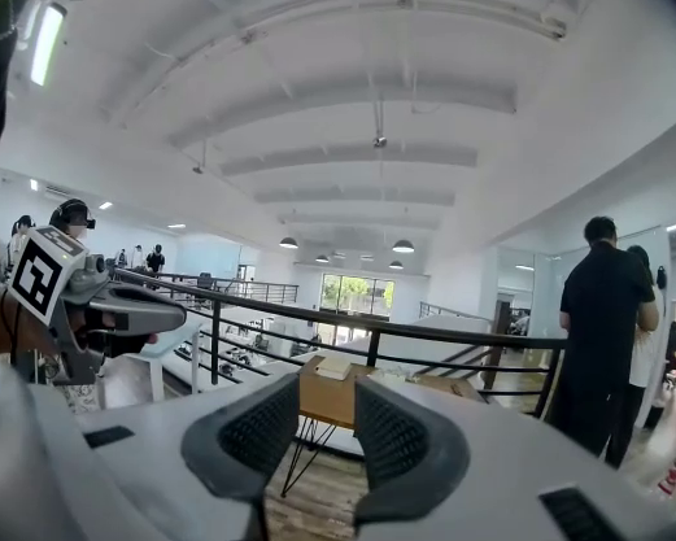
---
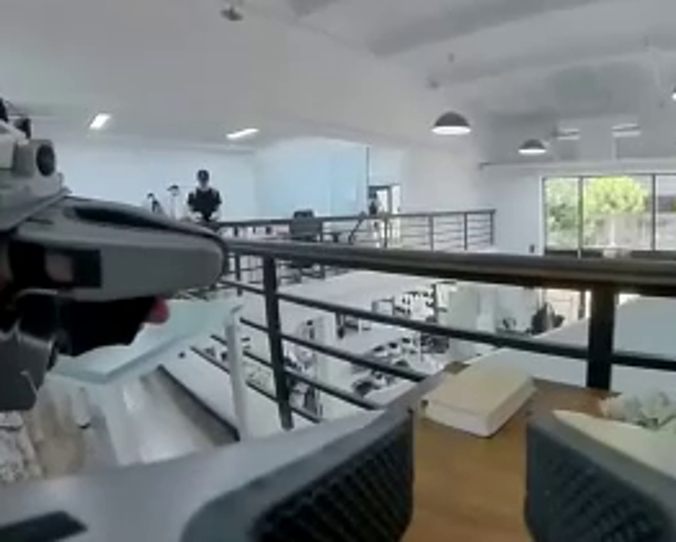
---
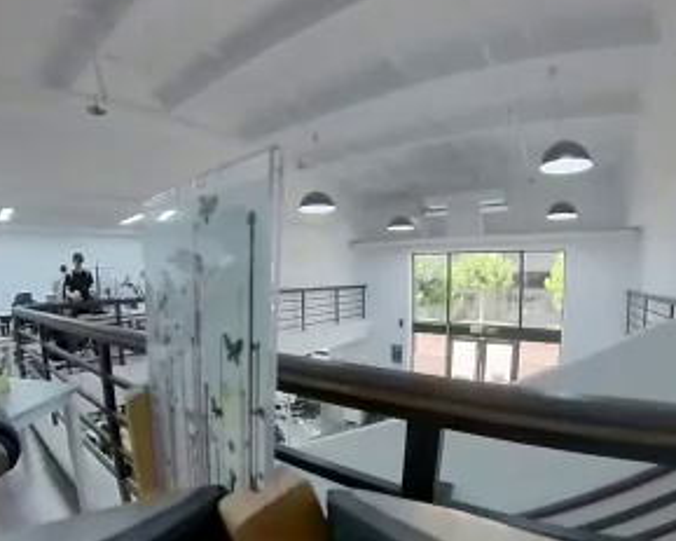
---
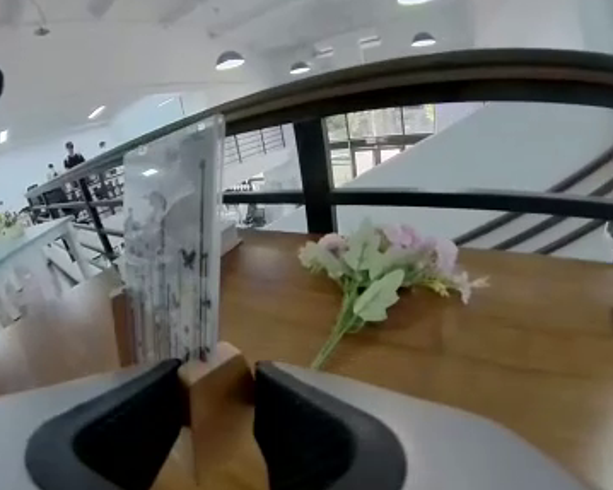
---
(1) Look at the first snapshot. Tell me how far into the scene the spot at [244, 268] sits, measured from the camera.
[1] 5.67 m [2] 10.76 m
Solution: 1
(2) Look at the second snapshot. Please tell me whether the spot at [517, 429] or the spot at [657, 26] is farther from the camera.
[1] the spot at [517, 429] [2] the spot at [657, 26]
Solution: 2
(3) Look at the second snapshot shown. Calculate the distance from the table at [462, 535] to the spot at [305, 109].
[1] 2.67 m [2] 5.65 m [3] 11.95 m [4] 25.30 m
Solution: 2
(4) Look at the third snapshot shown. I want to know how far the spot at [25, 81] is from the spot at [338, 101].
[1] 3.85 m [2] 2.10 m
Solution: 1
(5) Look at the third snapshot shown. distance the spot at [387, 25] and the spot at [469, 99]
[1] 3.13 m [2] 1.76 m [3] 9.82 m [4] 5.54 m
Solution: 2
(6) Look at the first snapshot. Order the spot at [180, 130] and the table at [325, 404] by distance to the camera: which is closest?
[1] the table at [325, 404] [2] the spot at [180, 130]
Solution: 1
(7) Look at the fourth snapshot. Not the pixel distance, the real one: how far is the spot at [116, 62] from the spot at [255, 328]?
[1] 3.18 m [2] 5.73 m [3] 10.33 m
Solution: 2
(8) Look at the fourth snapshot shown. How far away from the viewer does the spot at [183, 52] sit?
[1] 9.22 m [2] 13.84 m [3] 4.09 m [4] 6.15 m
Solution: 3
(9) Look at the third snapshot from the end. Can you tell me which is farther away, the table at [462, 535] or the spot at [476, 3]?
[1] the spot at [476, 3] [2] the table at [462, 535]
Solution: 1
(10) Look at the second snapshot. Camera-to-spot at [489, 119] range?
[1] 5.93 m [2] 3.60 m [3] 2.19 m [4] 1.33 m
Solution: 1
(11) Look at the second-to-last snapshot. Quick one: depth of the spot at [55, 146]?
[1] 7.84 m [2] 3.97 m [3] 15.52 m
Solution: 2
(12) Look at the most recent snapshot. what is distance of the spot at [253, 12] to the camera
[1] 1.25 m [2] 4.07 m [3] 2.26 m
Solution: 2
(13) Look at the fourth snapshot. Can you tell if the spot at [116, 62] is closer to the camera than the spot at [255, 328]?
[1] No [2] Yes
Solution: 1
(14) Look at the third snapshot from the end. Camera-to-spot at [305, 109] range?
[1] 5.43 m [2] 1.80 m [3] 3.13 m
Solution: 1
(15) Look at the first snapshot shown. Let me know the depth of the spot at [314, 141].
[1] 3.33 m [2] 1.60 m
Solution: 1
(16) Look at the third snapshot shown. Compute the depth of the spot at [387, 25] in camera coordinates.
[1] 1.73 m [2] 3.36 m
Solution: 2
